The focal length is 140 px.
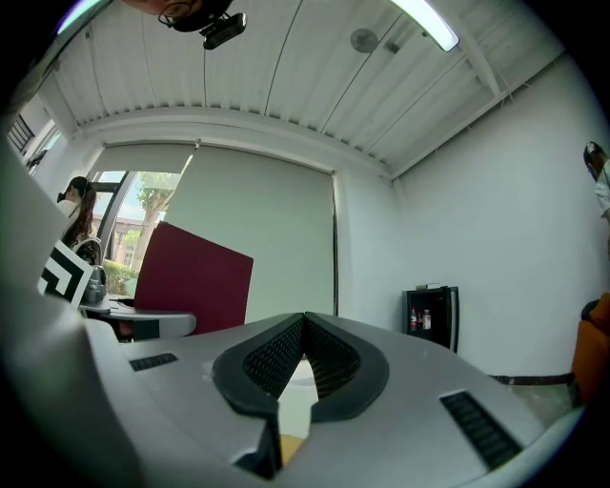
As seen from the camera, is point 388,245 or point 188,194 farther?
point 388,245

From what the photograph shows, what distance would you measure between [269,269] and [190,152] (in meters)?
1.61

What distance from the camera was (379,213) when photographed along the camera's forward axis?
1.70 meters

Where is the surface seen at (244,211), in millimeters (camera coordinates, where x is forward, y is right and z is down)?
(1308, -575, -300)

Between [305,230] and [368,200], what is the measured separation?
0.91 meters

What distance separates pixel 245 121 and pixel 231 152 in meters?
0.39

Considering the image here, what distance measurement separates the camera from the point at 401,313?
1408 millimetres

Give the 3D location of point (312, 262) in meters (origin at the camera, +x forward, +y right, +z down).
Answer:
(1.418, 0.077, 0.202)

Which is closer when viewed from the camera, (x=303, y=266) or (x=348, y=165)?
(x=303, y=266)

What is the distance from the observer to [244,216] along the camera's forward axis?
1.30 meters

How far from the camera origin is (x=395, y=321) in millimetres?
1343

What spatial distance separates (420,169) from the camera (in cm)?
159.5

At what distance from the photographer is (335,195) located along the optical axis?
177.5 cm

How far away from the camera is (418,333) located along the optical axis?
38.53 inches

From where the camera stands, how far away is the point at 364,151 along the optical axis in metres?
1.81

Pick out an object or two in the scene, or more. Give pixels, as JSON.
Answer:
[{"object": "maroon cover", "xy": [195, 277]}]

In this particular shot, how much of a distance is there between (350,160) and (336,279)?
158.4 cm

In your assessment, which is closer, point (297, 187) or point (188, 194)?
point (188, 194)
